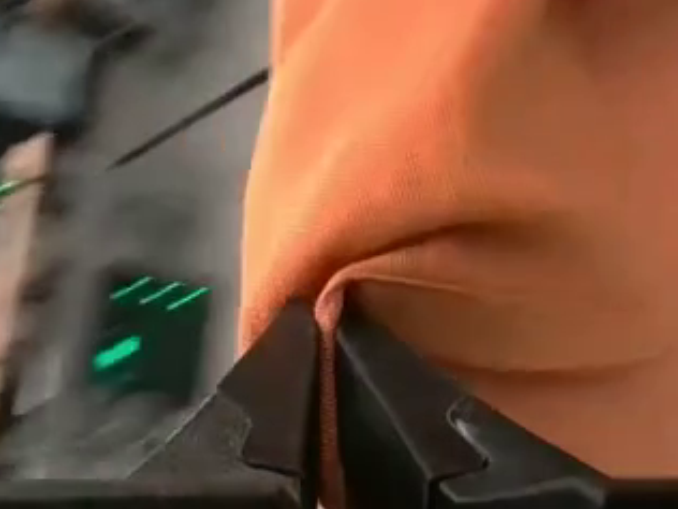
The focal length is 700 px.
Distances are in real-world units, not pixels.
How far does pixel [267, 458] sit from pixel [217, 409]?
About 1.1 centimeters apart.
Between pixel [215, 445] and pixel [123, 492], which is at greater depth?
I think pixel [215, 445].
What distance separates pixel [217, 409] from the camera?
About 7.1 centimeters from the camera.
